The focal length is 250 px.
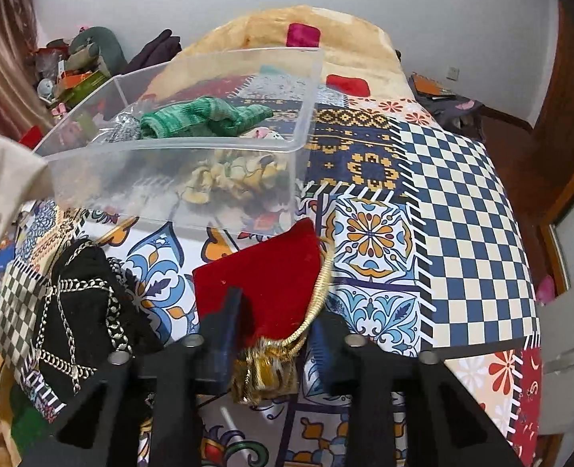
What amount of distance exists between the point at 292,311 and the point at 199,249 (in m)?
0.080

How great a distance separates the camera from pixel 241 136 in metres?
0.186

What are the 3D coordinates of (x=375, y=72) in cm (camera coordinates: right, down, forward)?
(21.7, -37.7, 46.6)

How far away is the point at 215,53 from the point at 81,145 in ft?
0.580

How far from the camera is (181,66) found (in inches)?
8.10

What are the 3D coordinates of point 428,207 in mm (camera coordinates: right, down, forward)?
(108, -20, 164)

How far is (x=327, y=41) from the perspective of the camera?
498 millimetres

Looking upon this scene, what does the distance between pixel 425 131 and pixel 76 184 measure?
329 mm

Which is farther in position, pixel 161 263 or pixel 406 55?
pixel 406 55

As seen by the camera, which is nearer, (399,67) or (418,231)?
(418,231)

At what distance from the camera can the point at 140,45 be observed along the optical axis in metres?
1.086

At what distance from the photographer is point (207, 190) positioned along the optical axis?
12.3 centimetres

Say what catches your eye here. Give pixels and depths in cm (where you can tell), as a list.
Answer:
- red velvet pouch (266, 273)
- patterned bedspread (417, 193): 17.2 cm
- clear plastic bin (182, 145)

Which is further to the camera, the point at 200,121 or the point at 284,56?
the point at 284,56

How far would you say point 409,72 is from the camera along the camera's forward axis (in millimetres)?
1169

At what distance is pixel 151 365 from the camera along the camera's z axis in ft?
0.200

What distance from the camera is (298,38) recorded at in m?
0.492

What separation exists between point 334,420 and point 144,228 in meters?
0.178
